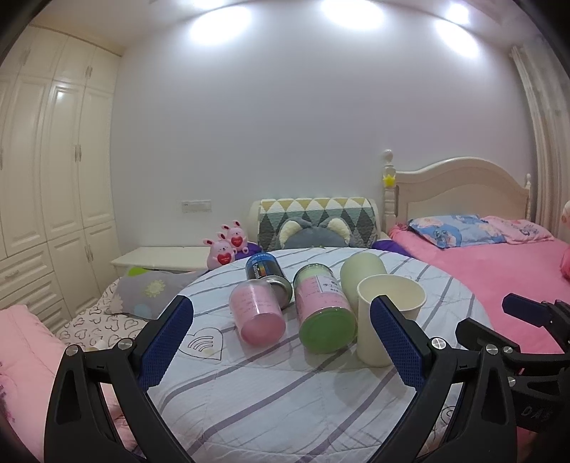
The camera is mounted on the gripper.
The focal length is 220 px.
Camera-to-point at (313, 326) range, in m?
0.214 m
Which of the point at (99, 156) and the point at (180, 304) is at the greater distance from the camera?
the point at (99, 156)
Looking at this photo, what's the depth of the point at (110, 114), in m?
1.337 m
At what distance from the camera does the point at (172, 170) appear, in m?
1.415 m
Estimate the camera's range to the point at (439, 102). Report lengths in m.
1.046 m
Please tell me the depth of the point at (134, 306) as seen from the camera. Report lengths in m.
0.923 m
